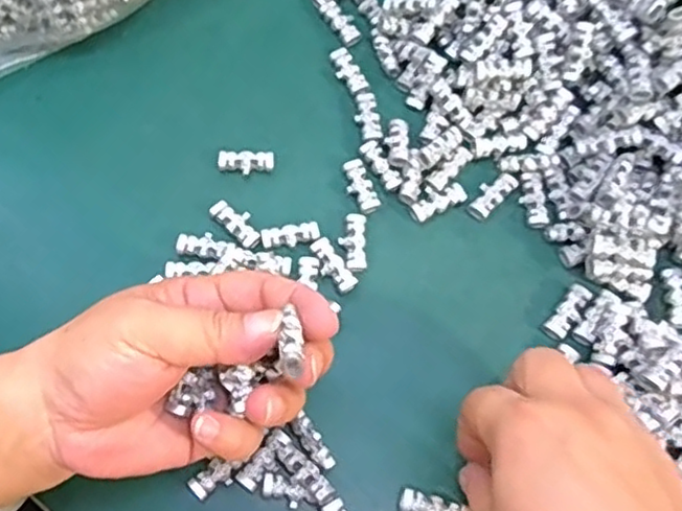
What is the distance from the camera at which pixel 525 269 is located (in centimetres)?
36.8

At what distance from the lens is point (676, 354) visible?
0.34 meters

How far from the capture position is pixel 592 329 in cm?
35.4

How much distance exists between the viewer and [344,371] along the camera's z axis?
0.34 meters

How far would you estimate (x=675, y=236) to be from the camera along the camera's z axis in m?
0.37

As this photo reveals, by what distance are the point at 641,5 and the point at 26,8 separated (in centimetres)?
32.0

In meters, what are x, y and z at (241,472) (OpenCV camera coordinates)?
(-0.047, 0.099, 0.306)

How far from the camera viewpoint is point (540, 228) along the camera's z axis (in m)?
0.38

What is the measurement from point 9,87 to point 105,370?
0.22 meters

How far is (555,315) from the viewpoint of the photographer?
356 mm

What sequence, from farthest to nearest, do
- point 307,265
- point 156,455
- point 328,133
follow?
point 328,133, point 307,265, point 156,455

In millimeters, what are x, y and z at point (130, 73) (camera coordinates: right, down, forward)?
(-124, -106, 385)

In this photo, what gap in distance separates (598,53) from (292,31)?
16.8 centimetres

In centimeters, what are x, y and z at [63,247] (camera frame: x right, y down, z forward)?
(-14.5, -0.4, 33.7)

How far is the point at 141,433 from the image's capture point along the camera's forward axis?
25.6cm

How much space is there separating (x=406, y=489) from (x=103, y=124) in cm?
24.7

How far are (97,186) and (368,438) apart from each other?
19.1 cm

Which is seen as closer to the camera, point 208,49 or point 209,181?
point 209,181

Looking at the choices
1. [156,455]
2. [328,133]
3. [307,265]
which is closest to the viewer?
[156,455]

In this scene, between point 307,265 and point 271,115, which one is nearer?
point 307,265

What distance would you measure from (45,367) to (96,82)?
0.20m

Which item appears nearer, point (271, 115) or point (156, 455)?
point (156, 455)

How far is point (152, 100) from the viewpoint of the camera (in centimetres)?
37.9
